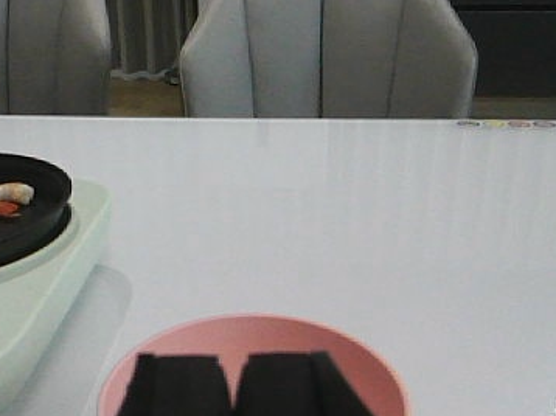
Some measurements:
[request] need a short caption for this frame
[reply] Gripper over a pink dish on a white table
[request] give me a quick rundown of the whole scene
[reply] A white tabletop fills most of the view, with a pink round dish at the bottom partly hidden by dark gripper fingers. On the left is a pale green appliance with a black pan holding some food. Grey upholstered chairs stand behind the far edge of the table.
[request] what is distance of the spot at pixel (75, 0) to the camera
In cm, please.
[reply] Estimated at 138.1cm.
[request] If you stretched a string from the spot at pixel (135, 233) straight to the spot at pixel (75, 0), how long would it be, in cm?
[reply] They're about 89.1cm apart.
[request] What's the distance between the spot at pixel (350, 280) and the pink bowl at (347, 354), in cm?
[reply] Somewhere around 19.5cm.
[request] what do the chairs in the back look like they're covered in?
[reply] Grey leather or faux leather
